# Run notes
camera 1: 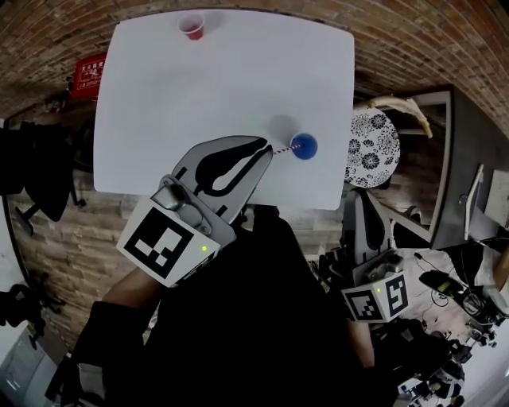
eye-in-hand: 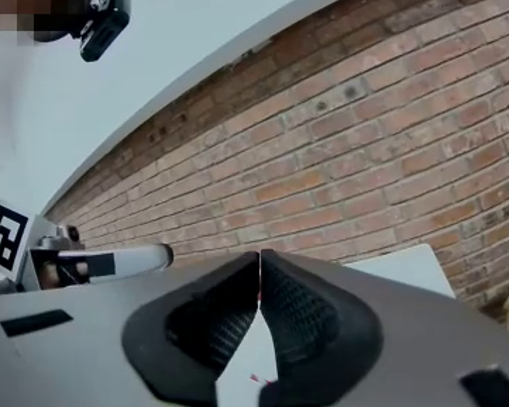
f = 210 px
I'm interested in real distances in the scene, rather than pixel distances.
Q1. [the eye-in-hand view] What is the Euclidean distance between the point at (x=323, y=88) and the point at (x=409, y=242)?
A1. 519 millimeters

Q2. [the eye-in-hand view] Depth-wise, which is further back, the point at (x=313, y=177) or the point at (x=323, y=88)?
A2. the point at (x=313, y=177)

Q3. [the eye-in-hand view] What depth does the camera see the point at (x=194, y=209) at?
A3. 847 millimeters

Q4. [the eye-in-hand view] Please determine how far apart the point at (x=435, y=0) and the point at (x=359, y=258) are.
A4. 787 millimeters

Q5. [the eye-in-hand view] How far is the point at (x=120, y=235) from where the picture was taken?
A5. 1176 millimeters

